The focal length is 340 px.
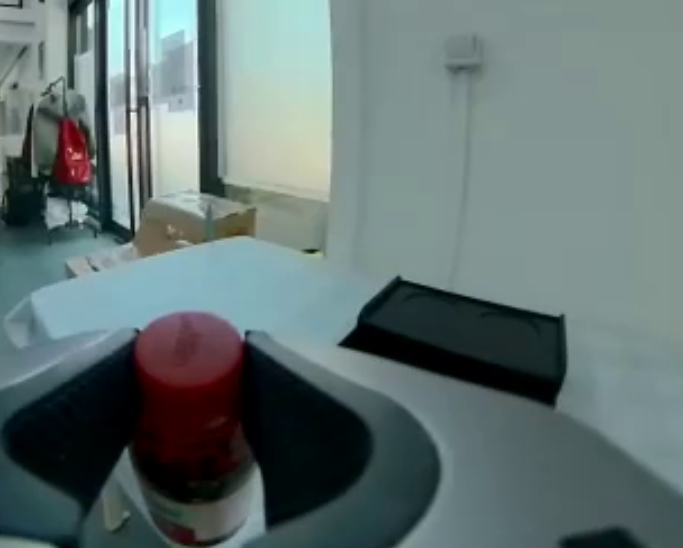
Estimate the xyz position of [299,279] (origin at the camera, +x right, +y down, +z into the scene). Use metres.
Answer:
(-0.083, 0.013, 0.718)

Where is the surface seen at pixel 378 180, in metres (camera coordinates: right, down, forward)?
(0.113, -0.256, 0.978)

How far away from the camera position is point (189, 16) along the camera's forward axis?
4.775 feet

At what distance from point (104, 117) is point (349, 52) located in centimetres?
258.6

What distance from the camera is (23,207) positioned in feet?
7.817

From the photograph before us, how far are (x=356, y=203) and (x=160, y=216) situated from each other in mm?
901

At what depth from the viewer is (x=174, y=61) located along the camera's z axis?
162.5 cm

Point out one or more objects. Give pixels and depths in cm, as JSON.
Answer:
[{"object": "bottle", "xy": [196, 439], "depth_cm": 8.9}, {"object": "box", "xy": [466, 340], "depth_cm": 43.8}]

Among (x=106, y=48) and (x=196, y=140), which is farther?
(x=106, y=48)

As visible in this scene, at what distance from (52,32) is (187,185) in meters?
2.806

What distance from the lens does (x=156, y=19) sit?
5.192 feet

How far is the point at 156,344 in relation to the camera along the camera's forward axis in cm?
8.7

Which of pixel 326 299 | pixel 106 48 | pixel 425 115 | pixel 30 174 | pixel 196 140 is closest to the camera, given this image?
pixel 326 299

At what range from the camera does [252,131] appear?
1562 millimetres

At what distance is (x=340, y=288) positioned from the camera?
69.7 cm

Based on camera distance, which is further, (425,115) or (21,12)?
(21,12)

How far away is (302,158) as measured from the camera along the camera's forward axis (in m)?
1.481

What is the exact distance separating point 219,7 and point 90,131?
6.044ft
